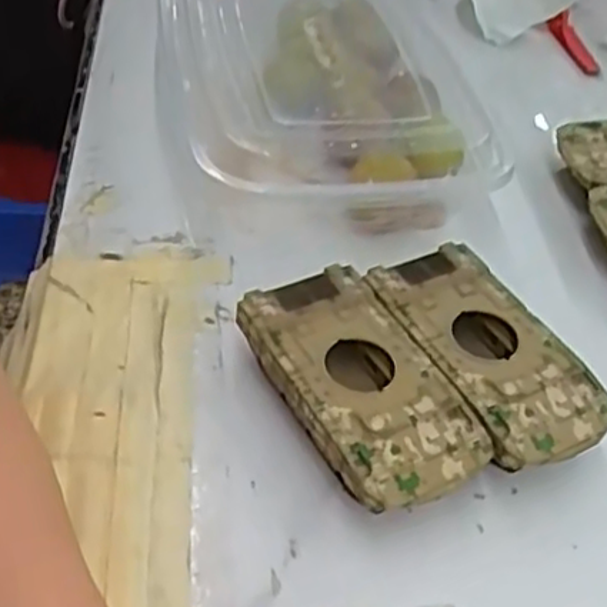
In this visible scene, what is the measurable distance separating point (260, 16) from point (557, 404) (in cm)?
28.4

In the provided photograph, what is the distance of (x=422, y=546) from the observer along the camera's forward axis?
0.272m

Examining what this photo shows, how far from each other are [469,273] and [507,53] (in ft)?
0.821

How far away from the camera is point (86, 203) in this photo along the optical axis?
37.2cm

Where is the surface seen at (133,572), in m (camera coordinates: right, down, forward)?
(-0.051, 0.081, 0.248)

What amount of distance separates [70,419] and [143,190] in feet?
0.450

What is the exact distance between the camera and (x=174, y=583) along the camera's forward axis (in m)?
0.252

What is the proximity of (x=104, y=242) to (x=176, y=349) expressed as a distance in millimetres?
70

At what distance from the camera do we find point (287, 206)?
0.366 meters

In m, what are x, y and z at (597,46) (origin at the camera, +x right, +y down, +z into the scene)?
(0.188, -0.165, 0.540)

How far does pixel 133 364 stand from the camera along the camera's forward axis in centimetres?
30.7

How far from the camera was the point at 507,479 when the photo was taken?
0.292 meters

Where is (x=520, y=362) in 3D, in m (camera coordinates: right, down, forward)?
(0.078, 0.021, 0.302)

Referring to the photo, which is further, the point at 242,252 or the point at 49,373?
the point at 242,252

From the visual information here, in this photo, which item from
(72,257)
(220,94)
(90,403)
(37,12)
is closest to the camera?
(90,403)

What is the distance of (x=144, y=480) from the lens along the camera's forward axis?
274 mm

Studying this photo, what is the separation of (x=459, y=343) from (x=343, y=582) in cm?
9.7

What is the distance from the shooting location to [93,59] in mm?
462

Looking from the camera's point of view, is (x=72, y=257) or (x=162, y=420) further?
(x=72, y=257)

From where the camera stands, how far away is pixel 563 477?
0.298 meters

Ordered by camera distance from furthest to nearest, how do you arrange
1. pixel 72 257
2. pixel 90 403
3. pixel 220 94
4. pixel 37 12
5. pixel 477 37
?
1. pixel 37 12
2. pixel 477 37
3. pixel 220 94
4. pixel 72 257
5. pixel 90 403

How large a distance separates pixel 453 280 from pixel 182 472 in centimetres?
12.9

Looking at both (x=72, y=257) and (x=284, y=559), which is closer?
(x=284, y=559)
